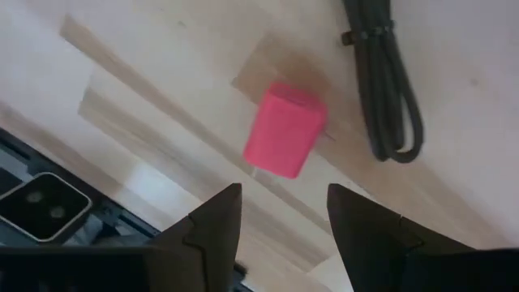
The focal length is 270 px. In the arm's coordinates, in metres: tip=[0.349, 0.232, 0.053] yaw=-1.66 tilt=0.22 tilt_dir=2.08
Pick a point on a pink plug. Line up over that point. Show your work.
Pink plug: at (285, 129)
Going straight down, the gripper lands at: (292, 158)
Error right in the picture ≈ -0.004 m
Error up in the picture ≈ 0.015 m
Picture right, in the arm's axes = (cos(yaw), sin(yaw)) = (cos(-1.66), sin(-1.66)) = (-0.089, -0.996)
Picture up, in the arm's axes = (-sin(yaw), cos(yaw)) = (0.996, -0.089)
Move = error right * picture right + error up * picture up = -0.004 * (-0.089, -0.996) + 0.015 * (0.996, -0.089) = (0.015, 0.003) m
New position = tip + move = (0.349, 0.232) + (0.015, 0.003) = (0.364, 0.235) m
Length of the move = sqrt(0.015^2 + 0.003^2) = 0.015 m
Lined up already (within 0.02 m)? 0.015 < 0.02, so yes
